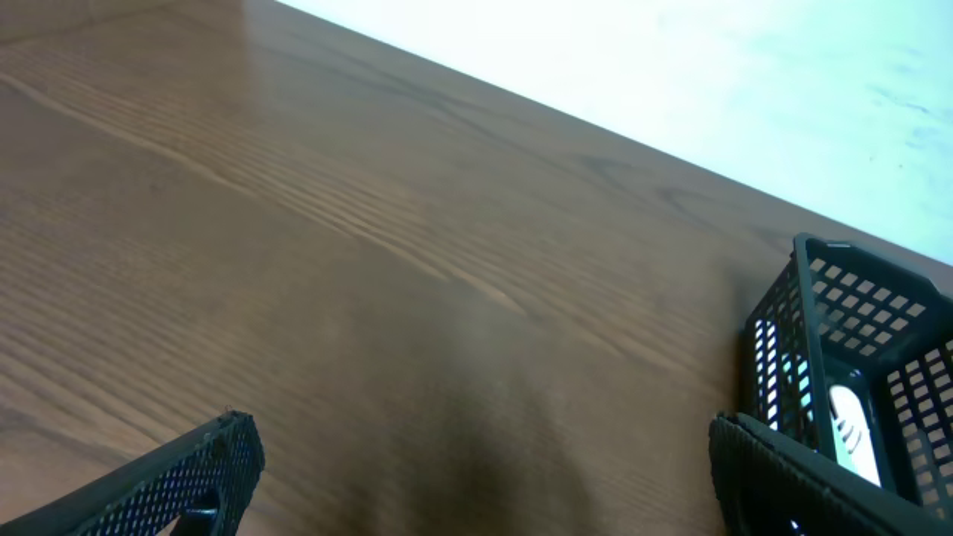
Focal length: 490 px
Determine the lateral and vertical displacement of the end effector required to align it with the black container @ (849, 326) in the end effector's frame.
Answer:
282 millimetres right, 129 millimetres down
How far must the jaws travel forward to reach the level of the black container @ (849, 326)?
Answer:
about 239 millimetres
